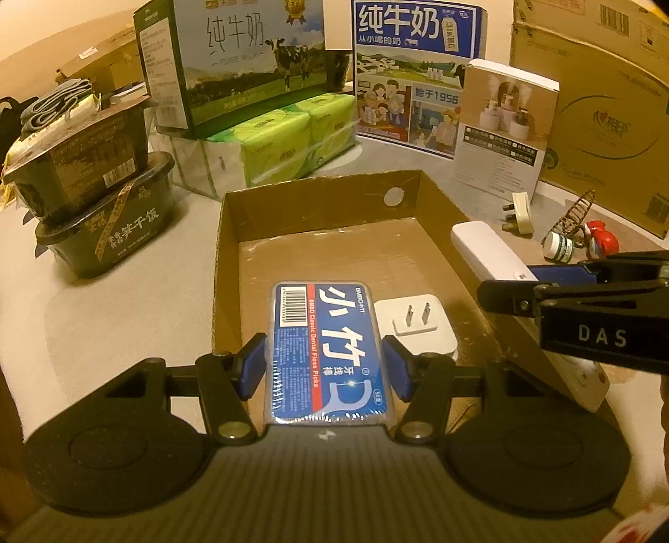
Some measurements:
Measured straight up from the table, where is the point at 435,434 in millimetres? Its height is 143 millimetres.
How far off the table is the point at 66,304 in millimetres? Its height is 0 millimetres.
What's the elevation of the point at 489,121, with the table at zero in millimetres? It's 107 millimetres up.
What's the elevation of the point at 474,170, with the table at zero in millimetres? It's 26 millimetres up.
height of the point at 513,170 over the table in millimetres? Its height is 48 millimetres.
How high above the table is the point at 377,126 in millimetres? It's 28 millimetres up.
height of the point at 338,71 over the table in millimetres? Its height is 127 millimetres.
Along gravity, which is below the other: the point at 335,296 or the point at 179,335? It's the point at 179,335.
